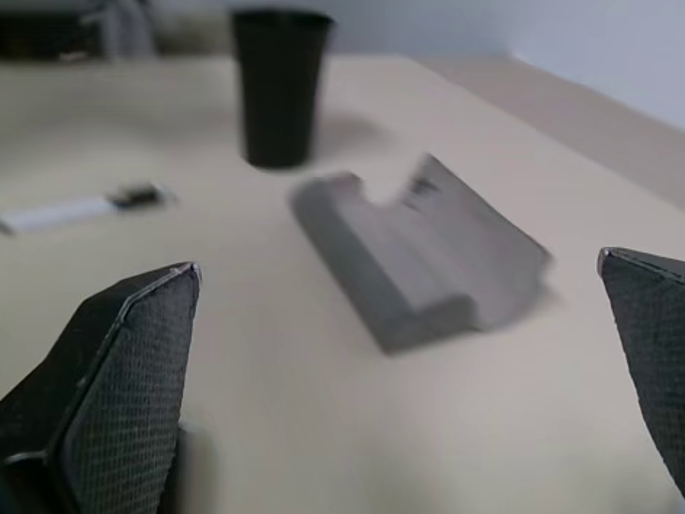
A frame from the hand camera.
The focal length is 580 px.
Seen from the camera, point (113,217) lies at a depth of 39 cm.
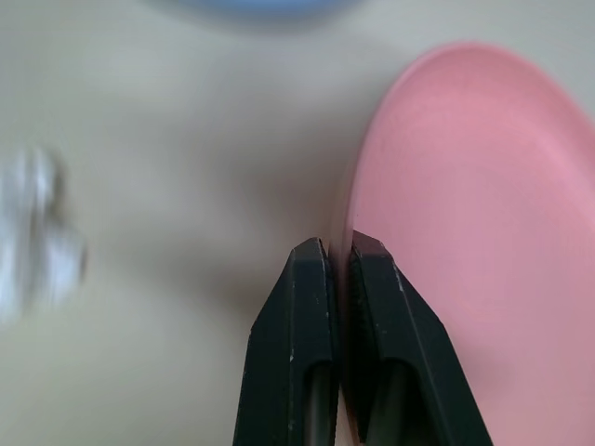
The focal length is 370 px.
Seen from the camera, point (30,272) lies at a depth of 13 cm.
